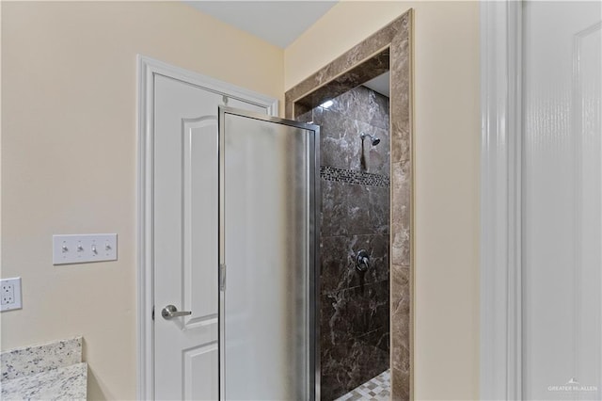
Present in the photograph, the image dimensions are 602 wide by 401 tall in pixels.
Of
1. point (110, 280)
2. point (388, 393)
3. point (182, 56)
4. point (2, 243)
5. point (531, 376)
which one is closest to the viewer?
point (531, 376)

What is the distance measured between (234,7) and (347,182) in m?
1.36

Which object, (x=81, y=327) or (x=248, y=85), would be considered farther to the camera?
(x=248, y=85)

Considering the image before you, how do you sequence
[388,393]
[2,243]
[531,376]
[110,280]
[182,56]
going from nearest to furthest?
1. [531,376]
2. [2,243]
3. [110,280]
4. [182,56]
5. [388,393]

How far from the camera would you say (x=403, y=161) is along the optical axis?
1.14 m

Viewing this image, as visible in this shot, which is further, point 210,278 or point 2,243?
point 210,278

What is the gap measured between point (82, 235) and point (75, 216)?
0.09m

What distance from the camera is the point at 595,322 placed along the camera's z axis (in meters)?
0.76

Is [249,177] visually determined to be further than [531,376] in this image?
Yes

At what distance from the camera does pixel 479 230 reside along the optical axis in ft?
3.01

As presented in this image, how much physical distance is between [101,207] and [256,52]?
4.15 ft

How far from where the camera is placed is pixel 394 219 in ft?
3.82

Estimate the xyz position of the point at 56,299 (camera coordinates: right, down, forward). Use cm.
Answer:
(-101, 41, 119)

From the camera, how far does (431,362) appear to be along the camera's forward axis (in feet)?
3.42

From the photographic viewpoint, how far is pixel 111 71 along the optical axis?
4.40 feet

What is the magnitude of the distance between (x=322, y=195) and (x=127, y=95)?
4.26ft

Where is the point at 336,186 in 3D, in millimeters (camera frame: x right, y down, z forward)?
(267, -103, 2189)

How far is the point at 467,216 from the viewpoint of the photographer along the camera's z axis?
954mm

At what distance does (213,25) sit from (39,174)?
1164 millimetres

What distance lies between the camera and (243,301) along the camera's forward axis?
4.39 ft

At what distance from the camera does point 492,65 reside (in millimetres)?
903

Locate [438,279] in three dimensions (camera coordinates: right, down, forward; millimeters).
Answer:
(489, 279, 1024)

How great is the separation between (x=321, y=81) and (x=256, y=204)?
800mm
